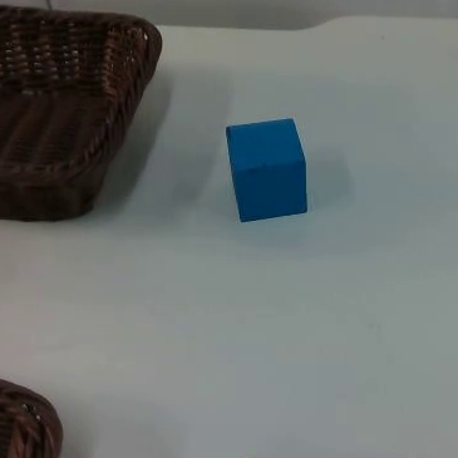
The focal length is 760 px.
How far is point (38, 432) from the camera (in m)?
0.37
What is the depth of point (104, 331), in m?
0.48
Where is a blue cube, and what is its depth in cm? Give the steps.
Position in the image: (267, 171)
Edges: (262, 122), (275, 218)
Span in the image = √((275 − 262)² + (218 − 122)²) = 97 px
True span ≈ 6.7 cm
Depth = focal length × true span ÷ span in the image = 760 × 6.7 ÷ 97 = 52.5 cm
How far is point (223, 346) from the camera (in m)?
0.48
